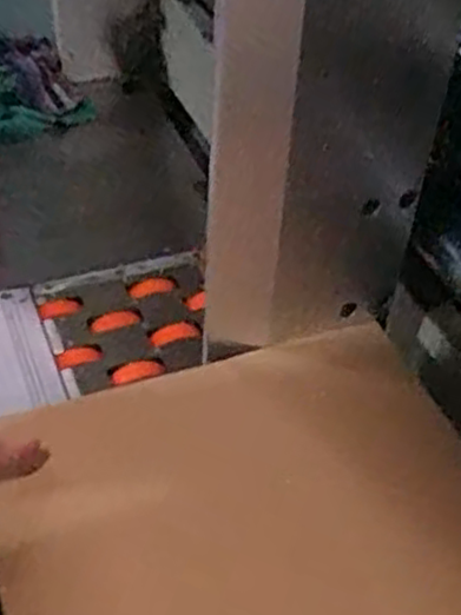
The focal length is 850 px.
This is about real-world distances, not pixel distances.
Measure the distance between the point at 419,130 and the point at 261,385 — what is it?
0.30 meters

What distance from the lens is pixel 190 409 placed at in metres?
0.79

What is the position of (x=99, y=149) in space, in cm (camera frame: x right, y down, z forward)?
(-25.0, -30.5, 165.1)

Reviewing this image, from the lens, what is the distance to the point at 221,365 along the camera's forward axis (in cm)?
81.7

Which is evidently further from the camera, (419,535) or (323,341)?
(323,341)

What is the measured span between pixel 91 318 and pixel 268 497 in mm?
530

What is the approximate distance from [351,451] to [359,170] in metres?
0.31

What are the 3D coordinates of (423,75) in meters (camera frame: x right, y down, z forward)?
(0.187, -0.224, 0.814)

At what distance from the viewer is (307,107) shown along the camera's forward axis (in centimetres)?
95.0

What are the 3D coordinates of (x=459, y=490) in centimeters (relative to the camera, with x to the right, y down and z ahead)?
(20.1, 16.1, 73.1)

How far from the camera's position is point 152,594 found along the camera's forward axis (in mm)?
703

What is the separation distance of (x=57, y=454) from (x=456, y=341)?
0.42 meters

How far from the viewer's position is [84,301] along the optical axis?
4.023ft

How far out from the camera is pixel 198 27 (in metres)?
1.49

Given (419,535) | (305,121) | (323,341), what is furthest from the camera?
(305,121)

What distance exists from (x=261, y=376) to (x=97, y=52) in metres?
1.05

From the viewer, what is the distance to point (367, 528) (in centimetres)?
72.3

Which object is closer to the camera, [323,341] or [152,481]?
[152,481]

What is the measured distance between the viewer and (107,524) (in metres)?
0.72

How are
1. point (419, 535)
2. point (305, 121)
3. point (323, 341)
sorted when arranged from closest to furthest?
point (419, 535) < point (323, 341) < point (305, 121)

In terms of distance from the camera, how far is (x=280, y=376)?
0.82 m

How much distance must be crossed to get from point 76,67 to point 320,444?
1147mm
